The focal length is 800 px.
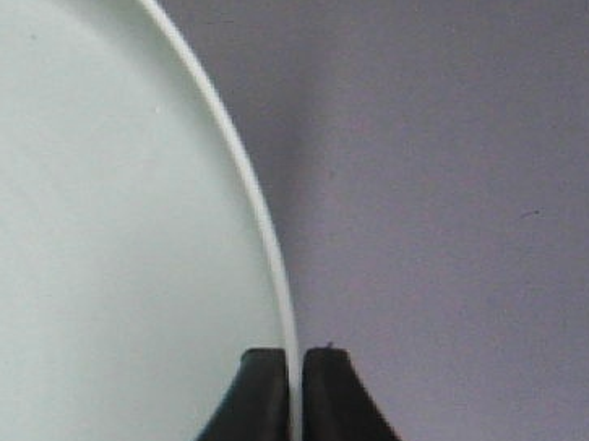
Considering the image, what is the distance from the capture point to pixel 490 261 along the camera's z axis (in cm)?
145.6

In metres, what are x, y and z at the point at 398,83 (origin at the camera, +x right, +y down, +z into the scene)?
(0.241, -0.321, 1.859)

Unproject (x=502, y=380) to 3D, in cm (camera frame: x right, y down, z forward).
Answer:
(33.0, 25.5, 128.3)

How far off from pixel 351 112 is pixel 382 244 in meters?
0.410

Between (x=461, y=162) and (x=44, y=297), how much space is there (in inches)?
60.75

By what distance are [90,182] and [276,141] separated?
161.7 cm

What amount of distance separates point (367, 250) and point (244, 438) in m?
1.429

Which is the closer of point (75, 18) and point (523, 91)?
point (75, 18)

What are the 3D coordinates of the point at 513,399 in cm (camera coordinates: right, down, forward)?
(34.1, 28.0, 125.8)

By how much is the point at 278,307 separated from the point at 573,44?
1.895 m

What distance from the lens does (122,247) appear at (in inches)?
6.25

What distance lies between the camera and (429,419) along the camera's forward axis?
4.110 ft

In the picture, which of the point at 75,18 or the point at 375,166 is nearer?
the point at 75,18

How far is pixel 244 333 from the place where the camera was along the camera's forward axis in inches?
6.03

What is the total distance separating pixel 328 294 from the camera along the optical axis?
1451mm

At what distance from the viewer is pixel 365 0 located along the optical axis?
212.9 cm

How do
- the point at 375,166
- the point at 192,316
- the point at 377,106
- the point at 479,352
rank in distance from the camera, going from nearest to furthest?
the point at 192,316
the point at 479,352
the point at 375,166
the point at 377,106

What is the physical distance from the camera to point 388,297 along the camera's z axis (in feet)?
4.684

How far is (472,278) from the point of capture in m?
1.435

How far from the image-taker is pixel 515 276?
1.425 m

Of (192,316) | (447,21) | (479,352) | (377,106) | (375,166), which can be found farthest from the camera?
(447,21)

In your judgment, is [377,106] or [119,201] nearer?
[119,201]

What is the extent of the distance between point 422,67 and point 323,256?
626 mm
